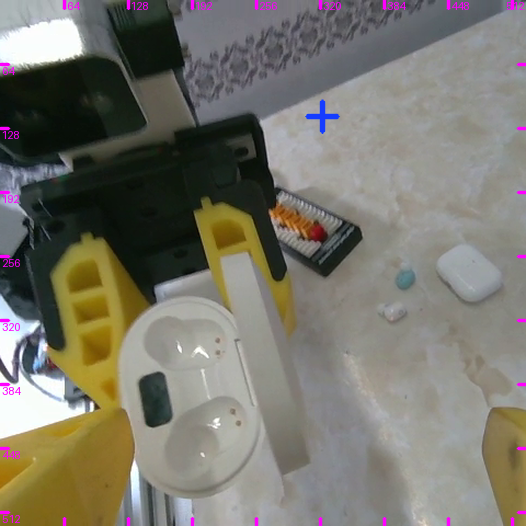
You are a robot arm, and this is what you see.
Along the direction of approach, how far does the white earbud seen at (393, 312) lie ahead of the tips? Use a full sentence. Along the gripper's pointing direction, the white earbud seen at (393, 312) lies ahead of the fingertips by 28.4 cm.
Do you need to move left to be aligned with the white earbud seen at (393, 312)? No
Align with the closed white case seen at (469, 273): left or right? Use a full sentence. For alignment with the closed white case seen at (469, 273), the direction of travel is right.
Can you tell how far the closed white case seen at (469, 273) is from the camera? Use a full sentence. The distance between the lens and the closed white case seen at (469, 273) is 40.5 cm.
